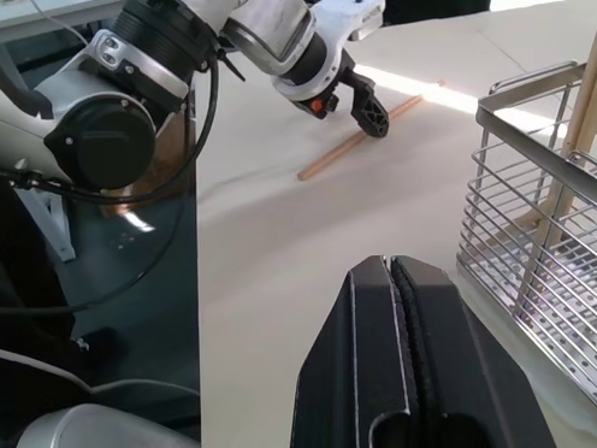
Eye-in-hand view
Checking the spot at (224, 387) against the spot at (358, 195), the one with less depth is the spot at (224, 387).
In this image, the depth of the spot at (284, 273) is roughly 370 mm.
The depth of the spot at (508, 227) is 325 mm.
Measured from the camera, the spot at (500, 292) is 318 mm away.
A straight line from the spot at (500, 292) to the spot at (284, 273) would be 157 mm long.
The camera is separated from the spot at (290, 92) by 431 mm.
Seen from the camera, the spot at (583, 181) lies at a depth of 198 mm.
